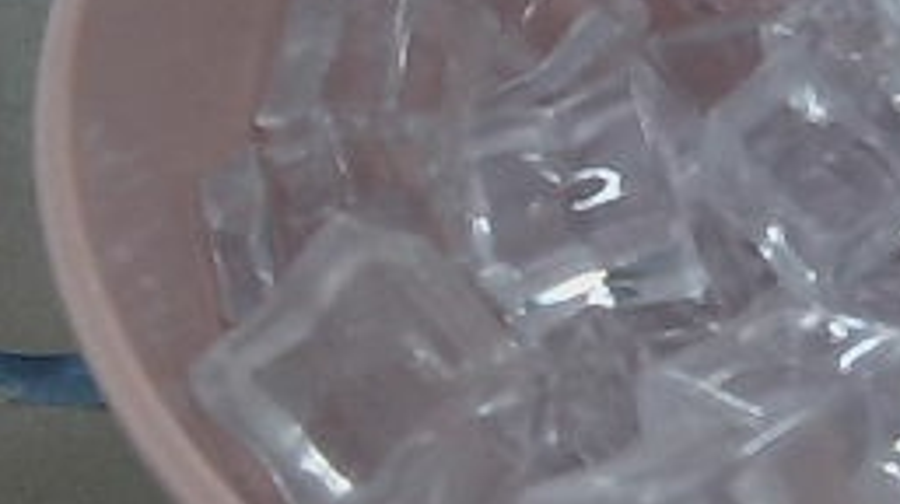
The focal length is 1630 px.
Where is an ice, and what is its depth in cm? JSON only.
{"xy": [372, 330], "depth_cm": 16.6}
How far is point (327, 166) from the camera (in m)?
0.191
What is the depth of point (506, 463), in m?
0.161
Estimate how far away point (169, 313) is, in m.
0.163
